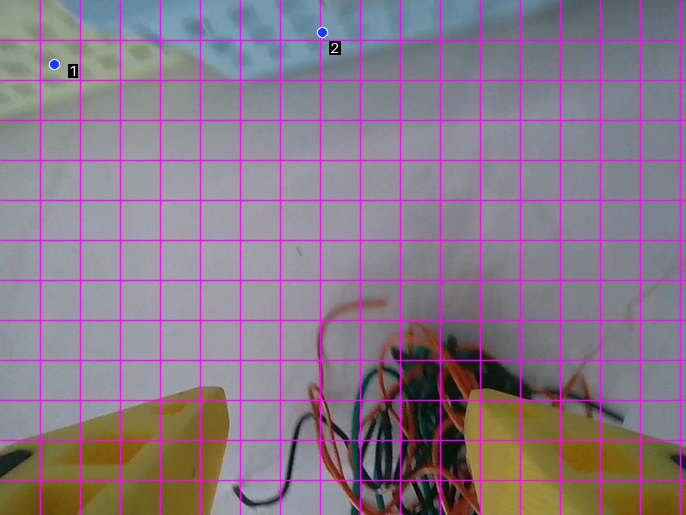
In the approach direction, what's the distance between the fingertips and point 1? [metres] That'd be 0.107 m.
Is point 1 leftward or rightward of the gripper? I'm going with left.
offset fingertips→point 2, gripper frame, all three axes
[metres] About 0.009 m left, 0.076 m up and 0.092 m forward.
